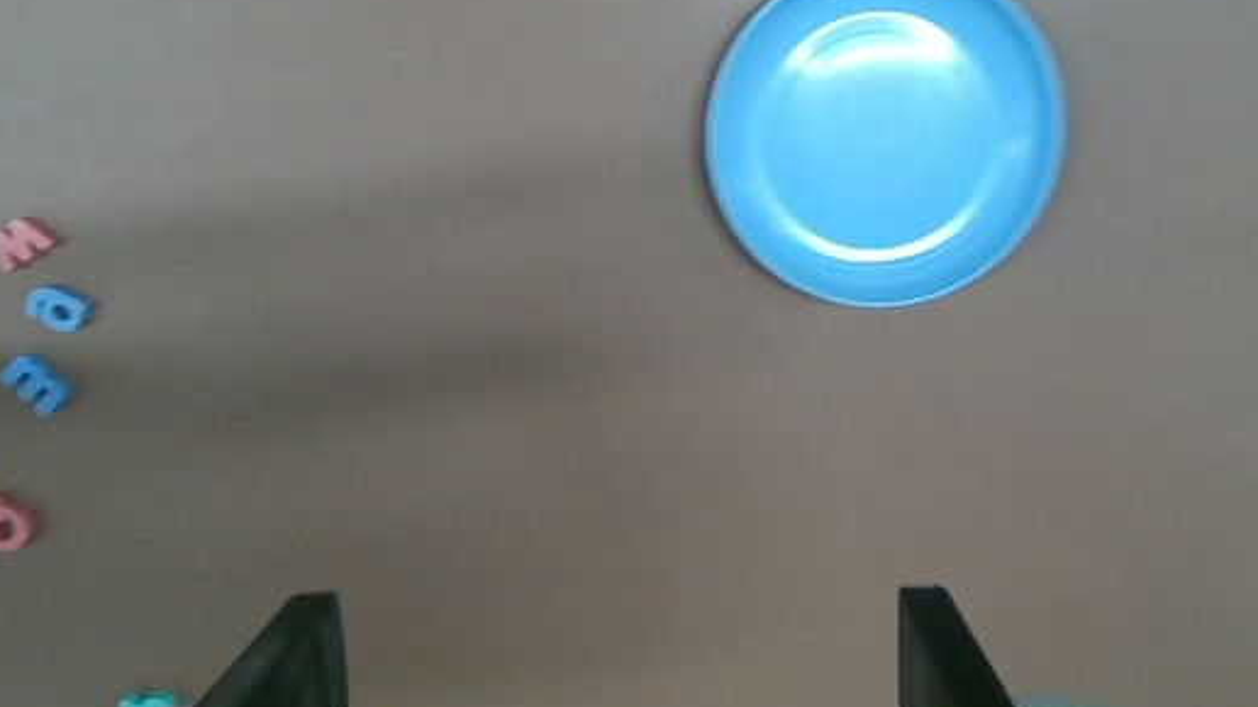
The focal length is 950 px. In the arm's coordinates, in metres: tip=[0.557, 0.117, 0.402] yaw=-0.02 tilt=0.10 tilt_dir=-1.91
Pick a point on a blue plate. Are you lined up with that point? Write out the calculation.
Blue plate: at (888, 103)
Spot straight below the gripper: (682, 216)
Gap right in the picture ≈ 0.120 m
Gap up in the picture ≈ 0.065 m
Picture right, in the arm's axes = (cos(yaw), sin(yaw)) = (cos(-0.02), sin(-0.02)) = (1.000, -0.020)
Picture up, in the arm's axes = (-sin(yaw), cos(yaw)) = (0.020, 1.000)
Move = gap right × picture right + gap up × picture up = 0.120 × (1.000, -0.020) + 0.065 × (0.020, 1.000) = (0.121, 0.063) m
Target = tip + move = (0.557, 0.117) + (0.121, 0.063) = (0.678, 0.180) m
Length of the move = √(0.121² + 0.063²) = 0.136 m
Lined up (within 0.02 m)? 0.136 ≥ 0.02, so no
